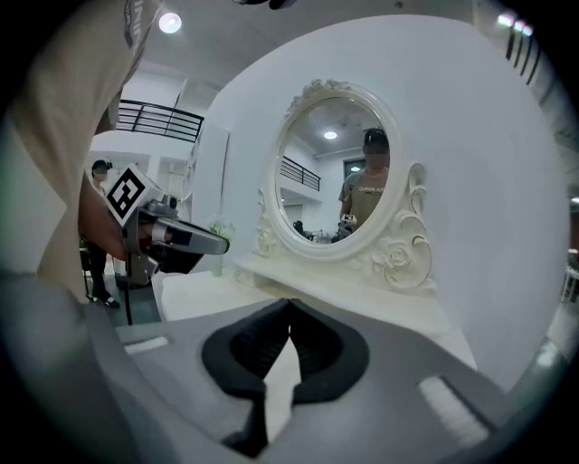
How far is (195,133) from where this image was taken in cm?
249.3

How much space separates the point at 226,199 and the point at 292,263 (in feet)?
2.798

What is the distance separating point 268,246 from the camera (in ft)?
1.999

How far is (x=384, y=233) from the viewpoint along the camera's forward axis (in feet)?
1.030

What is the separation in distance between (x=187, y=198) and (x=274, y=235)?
1208 millimetres

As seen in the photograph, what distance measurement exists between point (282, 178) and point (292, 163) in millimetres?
80

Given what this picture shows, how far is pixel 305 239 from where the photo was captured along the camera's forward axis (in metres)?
0.503

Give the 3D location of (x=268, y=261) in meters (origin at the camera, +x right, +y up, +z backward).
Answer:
(-0.098, -0.135, -0.581)

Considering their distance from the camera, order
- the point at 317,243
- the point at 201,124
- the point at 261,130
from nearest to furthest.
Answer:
the point at 317,243, the point at 261,130, the point at 201,124

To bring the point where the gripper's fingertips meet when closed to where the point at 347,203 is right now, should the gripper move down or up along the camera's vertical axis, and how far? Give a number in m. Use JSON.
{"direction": "up", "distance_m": 0.139}

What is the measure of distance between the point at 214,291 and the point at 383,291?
21.74 inches

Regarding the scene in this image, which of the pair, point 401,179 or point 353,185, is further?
point 353,185

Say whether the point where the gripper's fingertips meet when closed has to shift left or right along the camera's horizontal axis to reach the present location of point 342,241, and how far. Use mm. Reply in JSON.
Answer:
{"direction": "right", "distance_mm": 158}

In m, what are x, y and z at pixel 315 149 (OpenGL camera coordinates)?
(0.098, 0.325, -0.496)

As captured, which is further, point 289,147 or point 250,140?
point 250,140

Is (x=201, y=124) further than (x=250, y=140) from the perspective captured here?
Yes

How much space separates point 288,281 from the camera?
38.4 cm

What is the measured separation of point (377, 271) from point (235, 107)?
178.5cm

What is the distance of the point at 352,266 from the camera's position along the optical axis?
374 millimetres

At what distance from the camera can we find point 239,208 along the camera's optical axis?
0.902m

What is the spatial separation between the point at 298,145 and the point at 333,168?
217mm

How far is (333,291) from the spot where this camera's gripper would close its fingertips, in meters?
0.265

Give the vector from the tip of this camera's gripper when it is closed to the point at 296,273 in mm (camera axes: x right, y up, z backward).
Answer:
(26, -93, -347)

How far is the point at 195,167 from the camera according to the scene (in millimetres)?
948

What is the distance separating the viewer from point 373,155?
0.351 m

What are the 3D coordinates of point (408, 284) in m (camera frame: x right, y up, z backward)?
(0.294, -0.134, -0.267)

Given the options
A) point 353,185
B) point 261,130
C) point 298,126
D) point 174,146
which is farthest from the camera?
point 174,146
